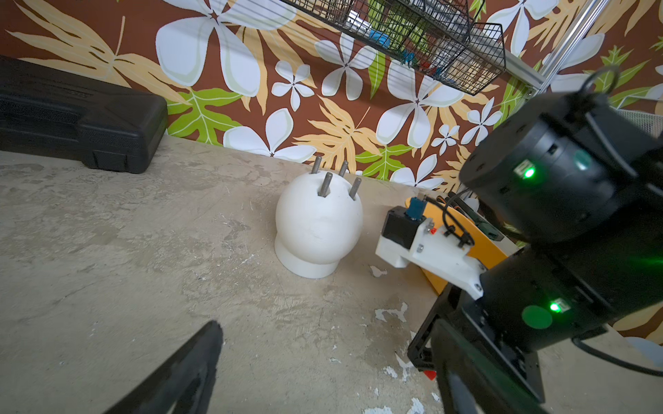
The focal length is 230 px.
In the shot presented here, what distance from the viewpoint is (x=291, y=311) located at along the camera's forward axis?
0.864 ft

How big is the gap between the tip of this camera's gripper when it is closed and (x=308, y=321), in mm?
183

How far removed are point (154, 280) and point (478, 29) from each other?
2.552ft

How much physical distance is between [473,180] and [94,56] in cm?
60.7

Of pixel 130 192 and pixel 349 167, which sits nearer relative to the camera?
pixel 130 192

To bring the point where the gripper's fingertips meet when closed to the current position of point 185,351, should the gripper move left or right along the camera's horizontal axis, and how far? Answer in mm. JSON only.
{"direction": "left", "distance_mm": 47}

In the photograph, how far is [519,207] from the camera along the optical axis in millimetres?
131

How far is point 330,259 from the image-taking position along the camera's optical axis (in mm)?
286

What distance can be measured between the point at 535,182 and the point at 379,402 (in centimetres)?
22.3

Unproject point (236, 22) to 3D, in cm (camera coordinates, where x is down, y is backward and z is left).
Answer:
(-31.9, -43.5, 17.4)

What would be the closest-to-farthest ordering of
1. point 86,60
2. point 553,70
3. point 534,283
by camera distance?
point 534,283
point 86,60
point 553,70

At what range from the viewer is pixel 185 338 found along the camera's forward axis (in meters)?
0.21

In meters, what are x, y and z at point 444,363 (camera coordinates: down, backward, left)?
(0.056, -0.087, -0.043)

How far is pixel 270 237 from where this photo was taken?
0.34 meters

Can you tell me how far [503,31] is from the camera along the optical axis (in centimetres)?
60.1

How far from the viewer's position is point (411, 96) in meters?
0.63

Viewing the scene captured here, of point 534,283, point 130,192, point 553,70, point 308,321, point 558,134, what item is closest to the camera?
point 558,134

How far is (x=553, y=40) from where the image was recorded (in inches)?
26.03

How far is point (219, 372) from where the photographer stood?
0.645ft

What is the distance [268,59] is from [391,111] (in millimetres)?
337

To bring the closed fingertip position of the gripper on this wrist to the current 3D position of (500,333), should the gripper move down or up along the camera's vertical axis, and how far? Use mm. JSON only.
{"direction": "down", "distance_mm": 36}

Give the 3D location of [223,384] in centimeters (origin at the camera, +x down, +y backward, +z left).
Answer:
(14.0, -19.1, 8.7)

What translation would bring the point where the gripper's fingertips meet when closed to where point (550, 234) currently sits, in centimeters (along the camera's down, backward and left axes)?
(-3.4, -3.6, -12.5)

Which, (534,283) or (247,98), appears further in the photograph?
(247,98)

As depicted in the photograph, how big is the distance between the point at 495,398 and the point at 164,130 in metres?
0.55

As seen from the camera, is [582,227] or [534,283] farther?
[534,283]

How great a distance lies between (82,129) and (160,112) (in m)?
0.14
